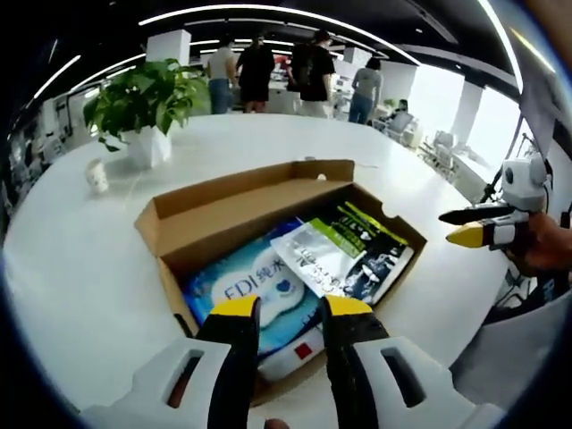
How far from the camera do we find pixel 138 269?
0.21 m

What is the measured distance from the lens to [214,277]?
19.0 centimetres

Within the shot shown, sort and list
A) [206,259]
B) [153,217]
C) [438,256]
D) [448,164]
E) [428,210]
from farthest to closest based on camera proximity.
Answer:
[448,164]
[428,210]
[438,256]
[153,217]
[206,259]

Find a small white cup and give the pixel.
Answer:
(95, 175)

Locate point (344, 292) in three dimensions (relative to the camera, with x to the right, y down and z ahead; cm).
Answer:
(5.1, 7.7, 17.0)

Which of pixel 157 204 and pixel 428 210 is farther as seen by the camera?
pixel 428 210

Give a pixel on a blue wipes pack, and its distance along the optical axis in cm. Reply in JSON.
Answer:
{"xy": [246, 289], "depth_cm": 18.6}

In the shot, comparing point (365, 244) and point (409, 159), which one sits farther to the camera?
point (409, 159)

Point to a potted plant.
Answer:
[143,99]

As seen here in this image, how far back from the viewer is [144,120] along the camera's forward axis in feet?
0.99

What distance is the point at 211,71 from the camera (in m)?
1.85

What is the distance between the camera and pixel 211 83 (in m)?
1.99

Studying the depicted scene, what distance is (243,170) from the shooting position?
17.57 inches

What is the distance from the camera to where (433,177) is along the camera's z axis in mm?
655

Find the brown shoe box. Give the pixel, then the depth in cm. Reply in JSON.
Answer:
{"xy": [160, 234], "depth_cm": 19.3}

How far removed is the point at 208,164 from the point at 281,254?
0.38m

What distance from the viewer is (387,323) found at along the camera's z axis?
20.7 centimetres

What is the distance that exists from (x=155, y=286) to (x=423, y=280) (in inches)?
16.88

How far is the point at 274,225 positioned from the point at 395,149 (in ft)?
2.88

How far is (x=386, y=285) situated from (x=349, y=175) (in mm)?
187

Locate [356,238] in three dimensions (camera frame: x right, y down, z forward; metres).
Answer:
(0.080, 0.031, 0.229)
